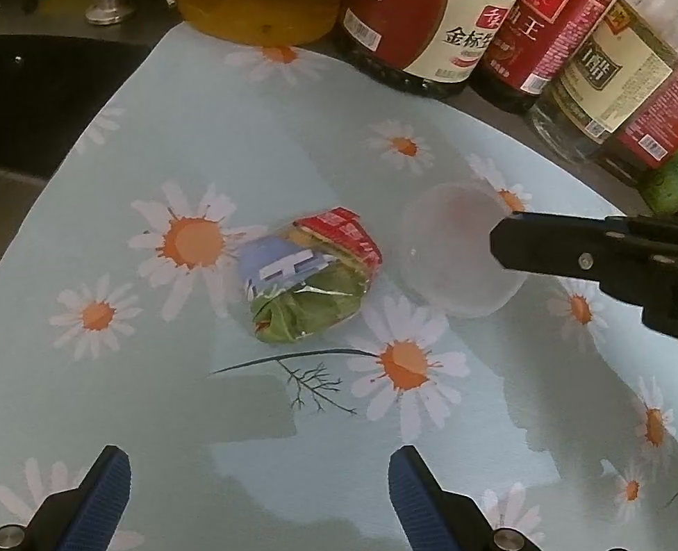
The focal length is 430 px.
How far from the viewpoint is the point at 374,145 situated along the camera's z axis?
0.236 metres

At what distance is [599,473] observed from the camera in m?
0.192

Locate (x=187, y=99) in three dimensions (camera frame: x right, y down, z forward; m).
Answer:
(-0.079, -0.101, 0.215)

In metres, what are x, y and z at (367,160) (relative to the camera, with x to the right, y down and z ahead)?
(0.017, -0.062, 0.228)

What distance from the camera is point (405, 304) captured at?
0.641ft

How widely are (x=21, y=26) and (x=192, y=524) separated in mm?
354

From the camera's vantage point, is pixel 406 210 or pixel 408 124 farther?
pixel 408 124

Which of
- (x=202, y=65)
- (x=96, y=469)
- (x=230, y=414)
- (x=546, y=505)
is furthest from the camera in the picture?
(x=202, y=65)

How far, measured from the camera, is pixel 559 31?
0.741 feet

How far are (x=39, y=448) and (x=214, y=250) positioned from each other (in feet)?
0.361

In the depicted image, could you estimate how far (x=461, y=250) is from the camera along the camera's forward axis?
0.577 ft

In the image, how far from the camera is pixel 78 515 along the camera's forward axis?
0.066 metres

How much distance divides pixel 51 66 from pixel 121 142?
5.79 inches

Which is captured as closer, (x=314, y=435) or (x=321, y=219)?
(x=314, y=435)

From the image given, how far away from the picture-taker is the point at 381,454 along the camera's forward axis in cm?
16.2

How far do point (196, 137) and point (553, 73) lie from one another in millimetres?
250

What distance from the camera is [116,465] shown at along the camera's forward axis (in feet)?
0.294

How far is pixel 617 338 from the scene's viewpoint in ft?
0.777

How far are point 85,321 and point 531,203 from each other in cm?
26.0

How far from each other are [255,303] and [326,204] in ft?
0.243

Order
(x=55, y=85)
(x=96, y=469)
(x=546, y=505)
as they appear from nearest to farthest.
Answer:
(x=96, y=469), (x=546, y=505), (x=55, y=85)

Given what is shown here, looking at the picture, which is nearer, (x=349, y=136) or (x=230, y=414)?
(x=230, y=414)

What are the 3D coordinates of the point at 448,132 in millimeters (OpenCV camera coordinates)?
(73, -93, 263)
